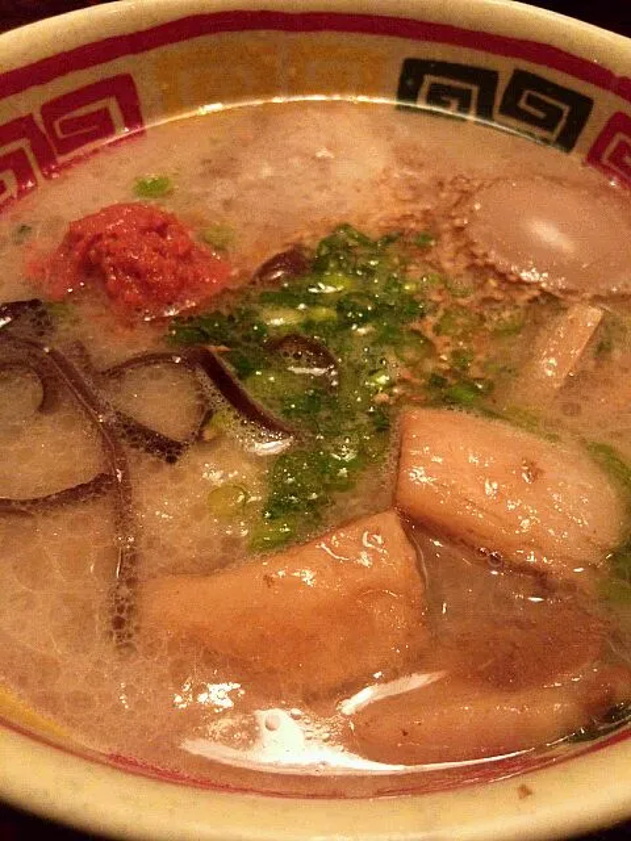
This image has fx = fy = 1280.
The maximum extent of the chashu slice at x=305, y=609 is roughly 5.8 cm.
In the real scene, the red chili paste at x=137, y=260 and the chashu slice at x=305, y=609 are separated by 10.7 cm, point to point.
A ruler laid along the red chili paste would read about 4.4 cm.
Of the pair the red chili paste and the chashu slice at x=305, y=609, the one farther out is the red chili paste.
